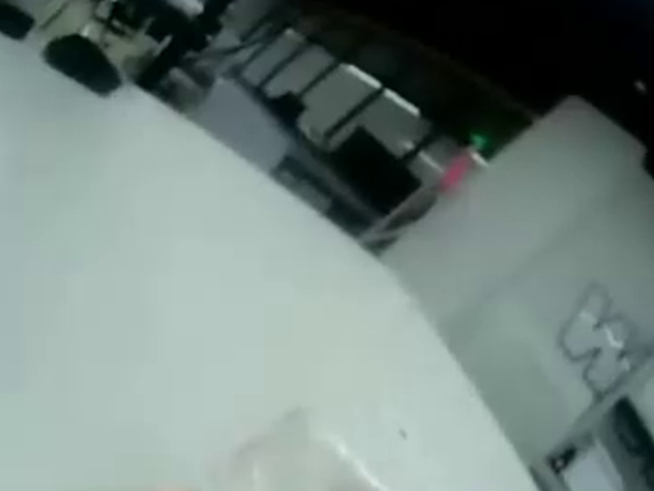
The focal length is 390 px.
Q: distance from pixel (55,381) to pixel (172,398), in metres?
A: 0.055 metres.
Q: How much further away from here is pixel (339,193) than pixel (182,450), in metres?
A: 2.300 metres.
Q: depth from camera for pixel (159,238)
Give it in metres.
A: 0.244 metres.
